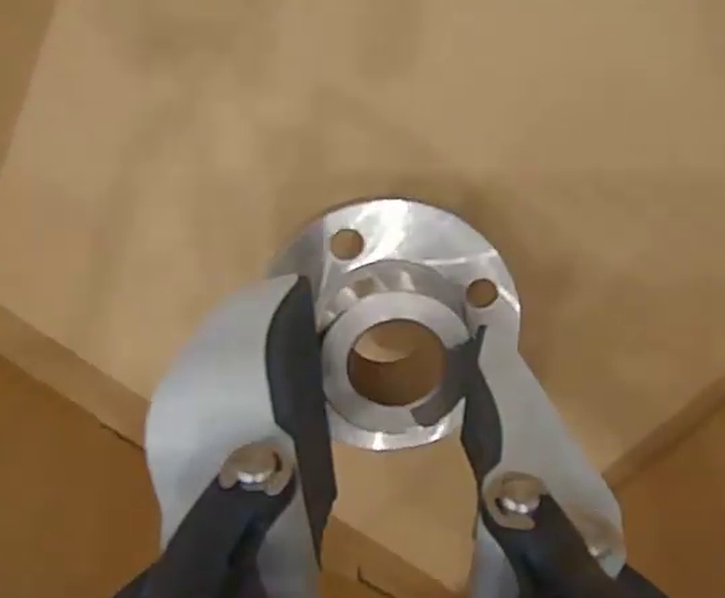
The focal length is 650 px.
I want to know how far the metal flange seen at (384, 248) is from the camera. 14.1cm
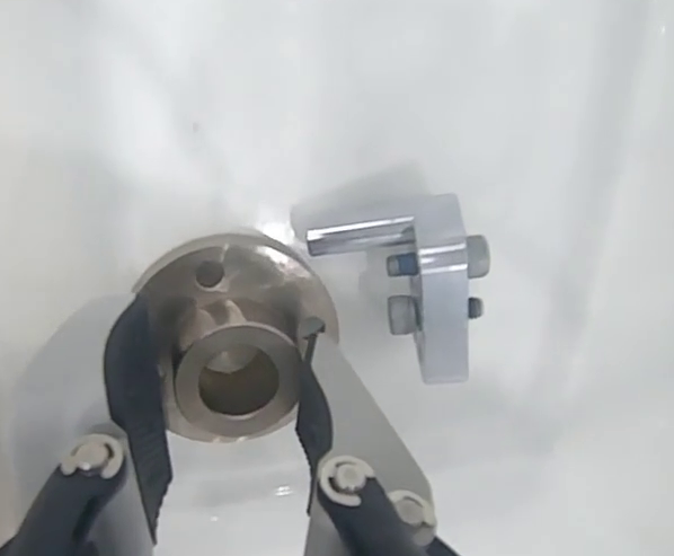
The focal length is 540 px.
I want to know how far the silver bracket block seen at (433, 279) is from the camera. 13.0cm
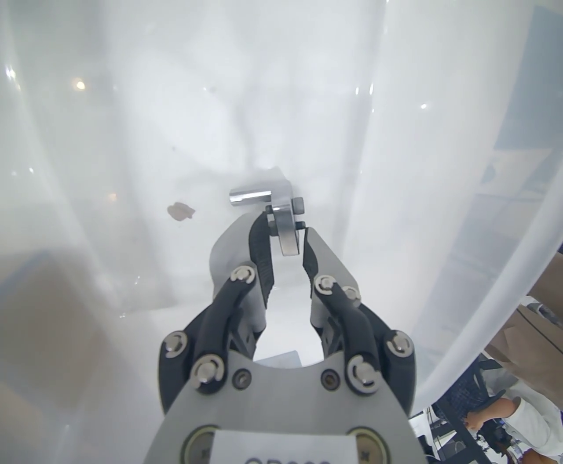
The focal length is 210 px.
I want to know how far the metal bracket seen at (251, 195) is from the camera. 11.9cm
